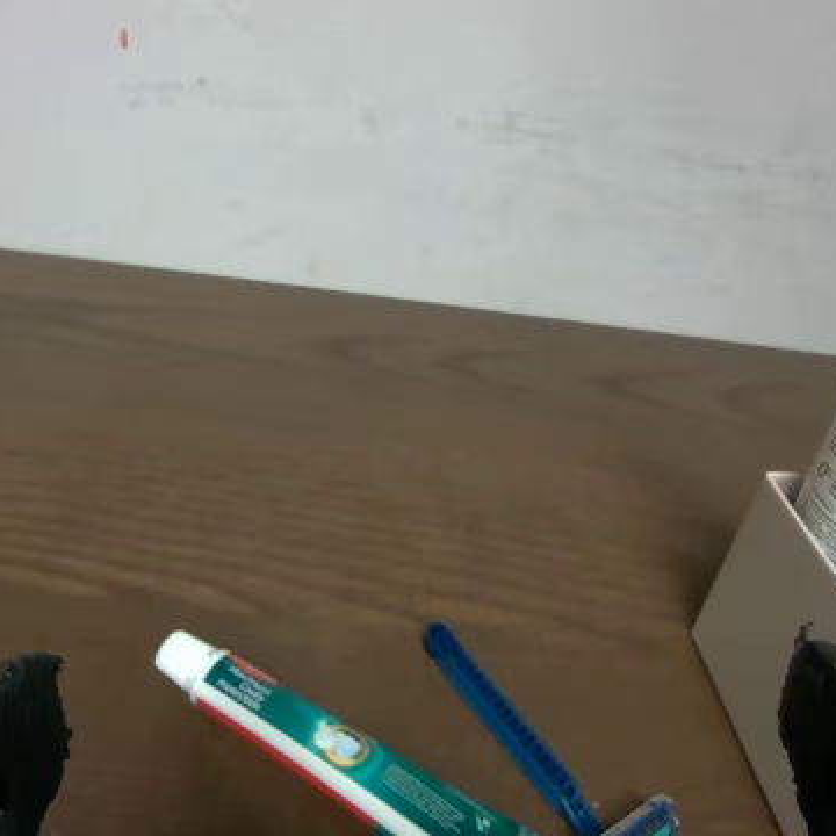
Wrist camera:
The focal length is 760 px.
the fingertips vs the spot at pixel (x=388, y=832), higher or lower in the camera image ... higher
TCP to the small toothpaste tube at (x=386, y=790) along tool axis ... 4 in
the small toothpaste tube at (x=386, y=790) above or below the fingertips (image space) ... below
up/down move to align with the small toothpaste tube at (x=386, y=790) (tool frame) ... down 6 in
